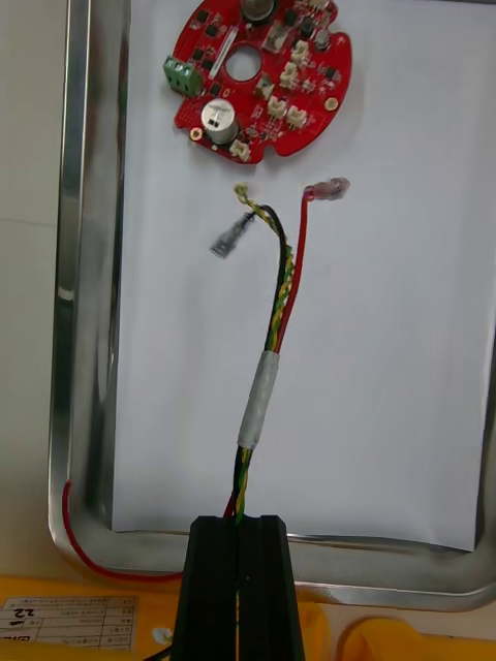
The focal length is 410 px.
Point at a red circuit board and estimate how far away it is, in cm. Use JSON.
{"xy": [315, 88], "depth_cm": 19.9}
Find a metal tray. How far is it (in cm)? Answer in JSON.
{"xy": [93, 140], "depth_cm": 19.3}
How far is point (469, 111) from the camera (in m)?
0.214
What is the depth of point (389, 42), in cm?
20.9
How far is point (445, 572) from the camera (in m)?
0.229
